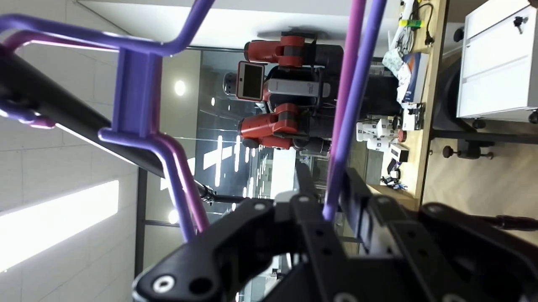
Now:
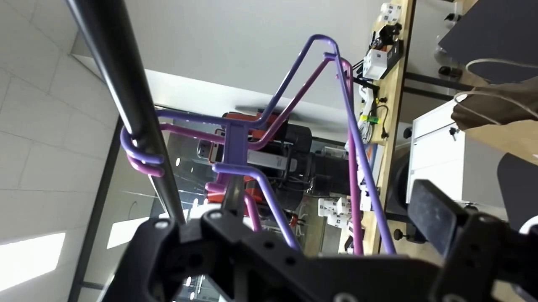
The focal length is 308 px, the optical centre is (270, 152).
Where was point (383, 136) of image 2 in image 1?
[427, 41]
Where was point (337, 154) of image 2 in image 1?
[374, 71]
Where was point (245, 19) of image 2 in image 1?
out of view
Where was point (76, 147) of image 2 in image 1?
[108, 98]
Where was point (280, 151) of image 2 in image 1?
[310, 77]
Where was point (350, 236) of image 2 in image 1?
[393, 159]
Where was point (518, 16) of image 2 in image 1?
out of view
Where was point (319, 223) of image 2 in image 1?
[361, 148]
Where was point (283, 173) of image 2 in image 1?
[316, 99]
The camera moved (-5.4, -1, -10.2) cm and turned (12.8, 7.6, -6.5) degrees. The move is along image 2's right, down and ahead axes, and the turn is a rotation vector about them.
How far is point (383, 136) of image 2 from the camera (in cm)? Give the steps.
In image 1: (427, 41)
Lens distortion: small
Without the rotation = (427, 41) rotated by (-12.8, -7.6, 6.5) degrees = (379, 132)
Parallax in x = 379 - 383 = -4 px, too small to triangulate
Depth by eye ≈ 164.3 cm
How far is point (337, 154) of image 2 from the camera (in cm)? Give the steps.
In image 1: (374, 71)
Lens distortion: small
Without the rotation = (374, 71) rotated by (-12.8, -7.6, 6.5) degrees = (332, 152)
Parallax in x = 332 - 337 = -5 px, too small to triangulate
Depth by eye ≈ 206.6 cm
